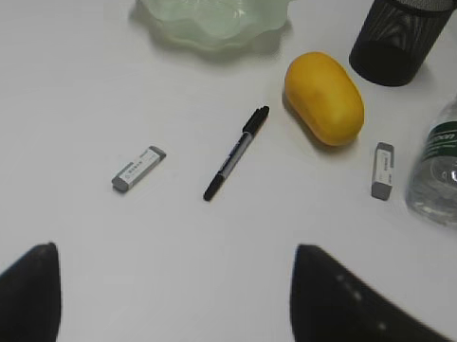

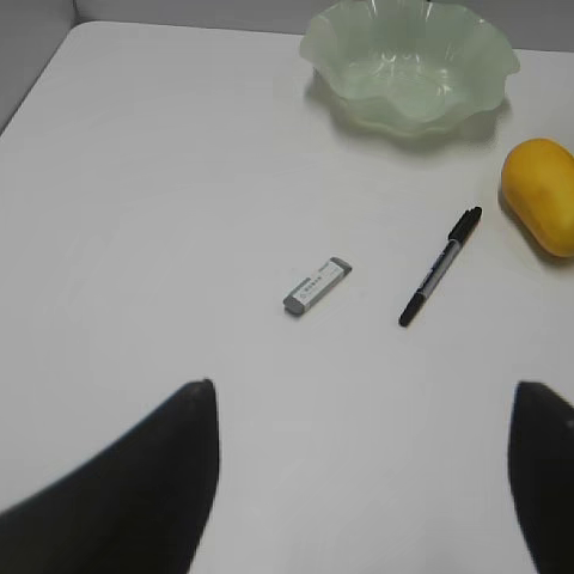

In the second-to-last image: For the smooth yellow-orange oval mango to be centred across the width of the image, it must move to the left.
